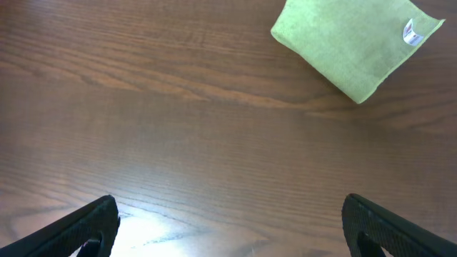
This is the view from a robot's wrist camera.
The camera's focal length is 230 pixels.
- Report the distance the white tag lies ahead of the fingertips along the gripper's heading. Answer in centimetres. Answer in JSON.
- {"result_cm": 29.3}
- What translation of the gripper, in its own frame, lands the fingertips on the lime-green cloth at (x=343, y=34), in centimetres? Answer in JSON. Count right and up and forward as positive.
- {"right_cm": 16.9, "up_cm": 5.5, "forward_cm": 29.1}
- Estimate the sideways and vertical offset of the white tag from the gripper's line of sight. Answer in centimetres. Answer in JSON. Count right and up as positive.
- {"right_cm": 27.3, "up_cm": 4.9}
